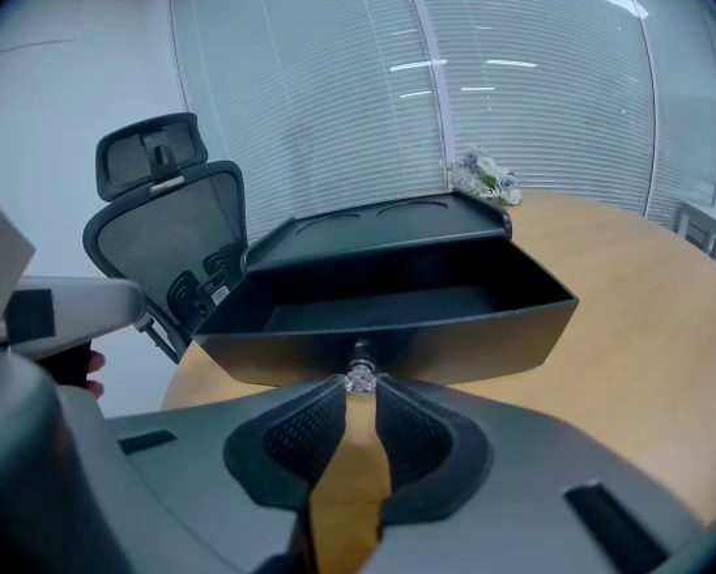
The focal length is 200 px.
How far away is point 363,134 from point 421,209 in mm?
590

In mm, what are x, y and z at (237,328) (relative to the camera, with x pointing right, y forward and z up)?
(-107, 158, -37)

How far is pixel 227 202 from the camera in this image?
53.9 centimetres

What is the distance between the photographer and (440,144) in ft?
1.82

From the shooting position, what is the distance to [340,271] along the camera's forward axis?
16.5 cm

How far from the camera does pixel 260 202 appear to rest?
31.91 inches

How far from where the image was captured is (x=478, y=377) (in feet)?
0.40

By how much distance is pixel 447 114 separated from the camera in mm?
482

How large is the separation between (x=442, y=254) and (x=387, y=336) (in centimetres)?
8.1

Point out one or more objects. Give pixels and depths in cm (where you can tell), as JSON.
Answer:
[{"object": "black box", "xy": [375, 229], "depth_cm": 18.0}, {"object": "open drawer", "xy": [387, 326]}]

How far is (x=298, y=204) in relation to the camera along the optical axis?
31.01 inches

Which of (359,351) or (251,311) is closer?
(359,351)

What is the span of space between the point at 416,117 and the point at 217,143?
2.795 ft

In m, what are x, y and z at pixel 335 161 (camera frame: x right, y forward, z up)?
(-0.085, 0.659, 0.467)

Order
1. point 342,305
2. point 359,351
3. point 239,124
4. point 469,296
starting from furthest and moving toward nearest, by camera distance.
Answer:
point 239,124, point 342,305, point 469,296, point 359,351

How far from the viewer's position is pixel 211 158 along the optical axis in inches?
28.06

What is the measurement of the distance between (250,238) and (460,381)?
1.08 meters

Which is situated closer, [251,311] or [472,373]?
[472,373]
